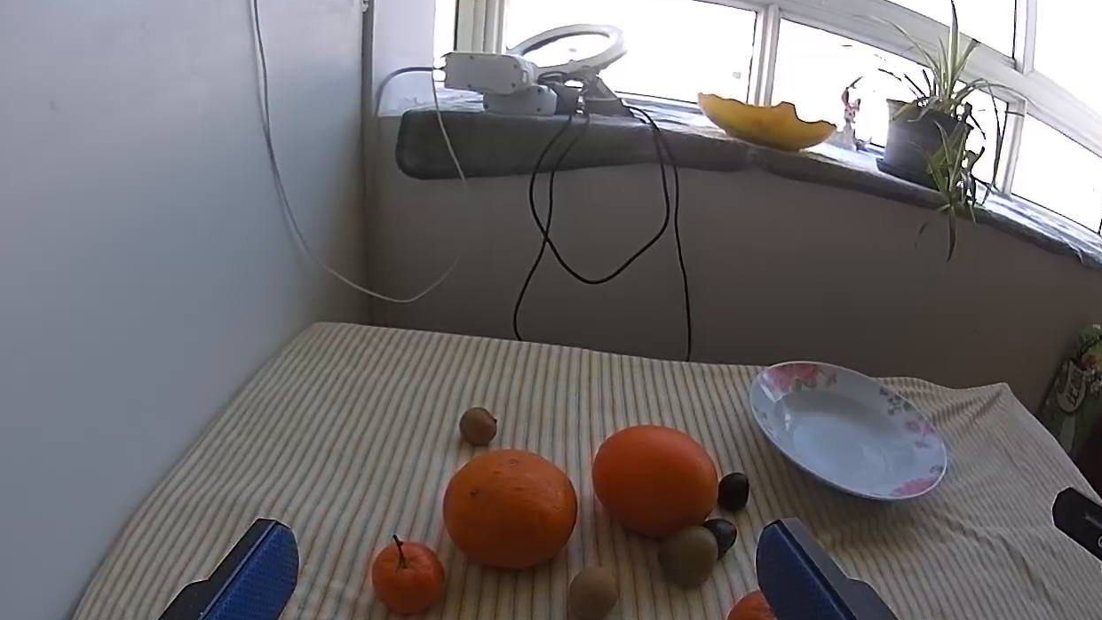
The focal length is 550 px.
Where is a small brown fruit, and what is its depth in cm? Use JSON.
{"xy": [595, 589], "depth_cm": 25.5}
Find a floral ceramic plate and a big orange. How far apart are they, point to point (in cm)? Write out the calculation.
Floral ceramic plate: at (832, 420), depth ≈ 41.3 cm
Big orange: at (511, 509), depth ≈ 26.6 cm
Difference in the image plane ≈ 26.7 cm
Depth difference = 41.3 − 26.6 = 14.7 cm
Distance = √(difference in the image plane² + depth difference²) = √(26.7² + 14.7²) = 30.5 cm
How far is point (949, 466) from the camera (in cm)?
36.7
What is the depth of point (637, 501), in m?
0.294
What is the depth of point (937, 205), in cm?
55.9
